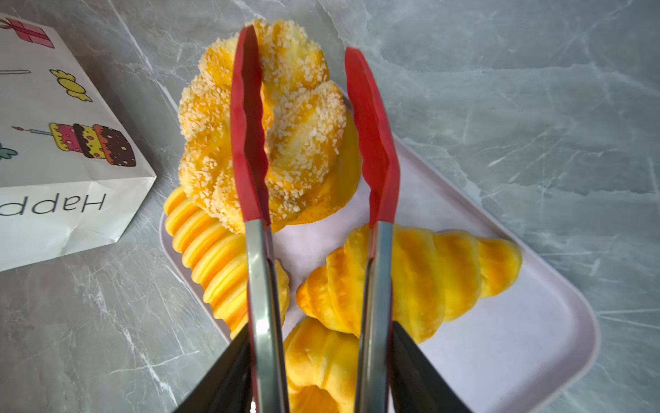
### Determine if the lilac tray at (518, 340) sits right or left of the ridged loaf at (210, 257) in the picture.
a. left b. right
b

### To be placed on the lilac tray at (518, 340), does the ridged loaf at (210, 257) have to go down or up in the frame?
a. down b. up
a

